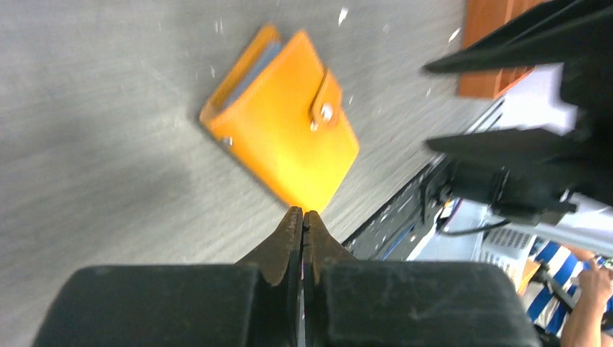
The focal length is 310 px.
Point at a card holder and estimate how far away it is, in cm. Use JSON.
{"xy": [282, 128], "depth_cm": 17.9}
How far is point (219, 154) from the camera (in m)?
0.175
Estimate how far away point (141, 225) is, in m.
0.151
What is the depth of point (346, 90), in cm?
24.9
